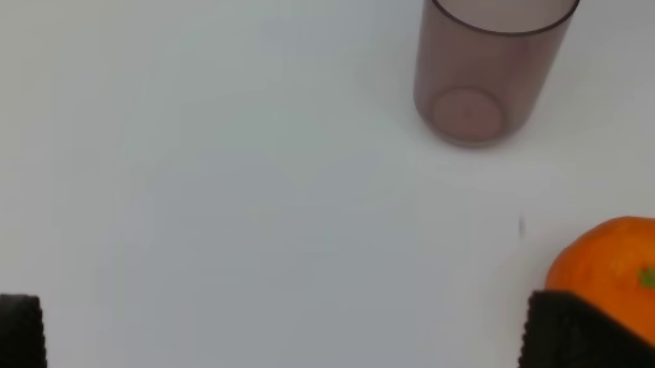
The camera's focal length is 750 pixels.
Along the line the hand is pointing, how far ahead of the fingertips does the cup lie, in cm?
22.5

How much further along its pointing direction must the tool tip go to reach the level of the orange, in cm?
17.2

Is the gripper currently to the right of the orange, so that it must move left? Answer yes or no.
no

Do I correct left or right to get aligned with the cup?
right

